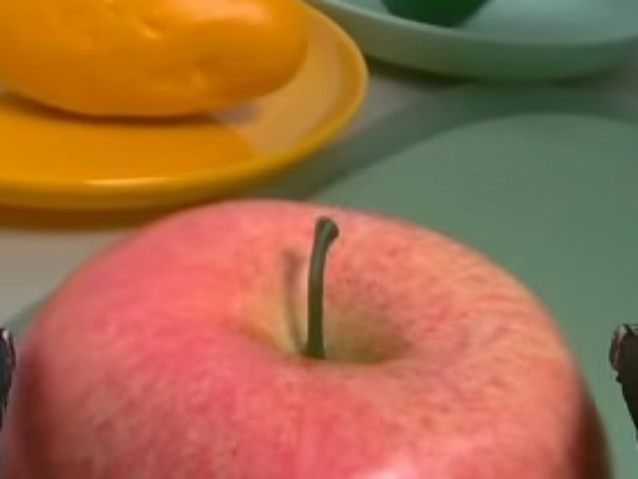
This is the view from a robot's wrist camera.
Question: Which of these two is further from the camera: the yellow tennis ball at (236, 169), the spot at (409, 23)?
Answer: I don't see any yellow tennis ball in this image.

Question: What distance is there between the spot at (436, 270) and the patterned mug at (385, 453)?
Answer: The camera can't see the patterned mug from here.

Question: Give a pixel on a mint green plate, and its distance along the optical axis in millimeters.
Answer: (573, 5), 430 mm

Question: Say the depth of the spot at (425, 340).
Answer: 102 mm.

